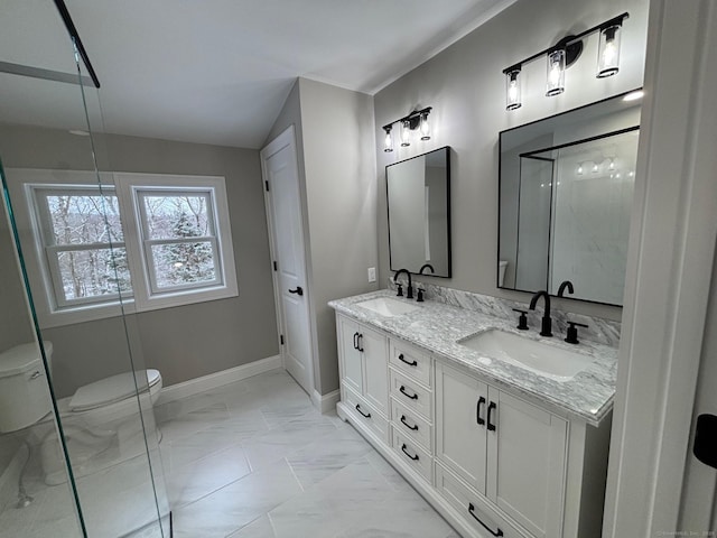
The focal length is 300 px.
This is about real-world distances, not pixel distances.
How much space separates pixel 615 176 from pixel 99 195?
248 cm

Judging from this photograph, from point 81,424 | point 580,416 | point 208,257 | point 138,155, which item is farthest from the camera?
point 208,257

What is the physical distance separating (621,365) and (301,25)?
2.04 m

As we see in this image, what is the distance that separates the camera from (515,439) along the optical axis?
112cm

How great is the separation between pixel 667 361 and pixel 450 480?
48.0 inches

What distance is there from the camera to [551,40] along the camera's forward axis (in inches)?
53.9

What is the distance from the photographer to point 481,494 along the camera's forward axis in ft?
4.25

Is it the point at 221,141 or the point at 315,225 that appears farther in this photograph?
the point at 221,141

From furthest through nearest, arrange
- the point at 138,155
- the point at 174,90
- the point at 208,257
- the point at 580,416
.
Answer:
1. the point at 208,257
2. the point at 138,155
3. the point at 174,90
4. the point at 580,416

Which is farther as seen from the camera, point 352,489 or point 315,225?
point 315,225

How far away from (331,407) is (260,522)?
0.97 m

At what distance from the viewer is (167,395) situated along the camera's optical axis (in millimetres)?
2674

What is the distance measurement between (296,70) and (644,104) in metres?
2.01

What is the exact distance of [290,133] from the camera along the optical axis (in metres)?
2.22

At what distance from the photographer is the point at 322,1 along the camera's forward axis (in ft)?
4.89

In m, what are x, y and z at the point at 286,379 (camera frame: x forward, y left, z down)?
(2.99, 0.73, 1.11)

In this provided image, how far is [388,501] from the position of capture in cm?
162

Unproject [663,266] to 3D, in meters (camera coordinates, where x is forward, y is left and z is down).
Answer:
(0.57, -0.58, -0.01)

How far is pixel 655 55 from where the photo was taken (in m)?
0.55

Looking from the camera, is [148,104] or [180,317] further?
[180,317]

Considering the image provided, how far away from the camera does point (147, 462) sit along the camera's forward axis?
5.08 ft

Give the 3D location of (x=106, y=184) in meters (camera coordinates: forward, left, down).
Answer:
(1.77, 1.50, -0.50)

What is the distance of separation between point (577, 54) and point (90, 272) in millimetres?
2697
